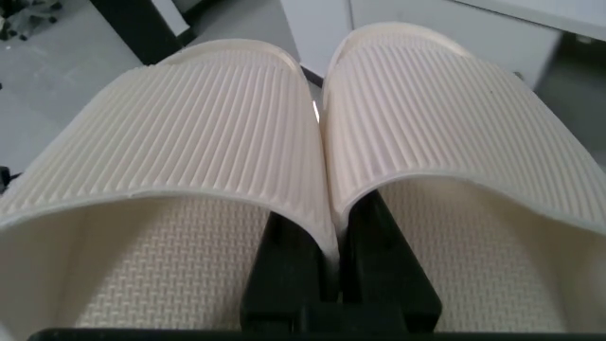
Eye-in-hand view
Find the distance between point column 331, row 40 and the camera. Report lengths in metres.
0.995
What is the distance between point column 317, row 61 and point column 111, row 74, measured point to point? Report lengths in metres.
1.529
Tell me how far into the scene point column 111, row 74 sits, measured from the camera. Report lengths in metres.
1.970
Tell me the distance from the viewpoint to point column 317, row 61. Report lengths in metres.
1.159
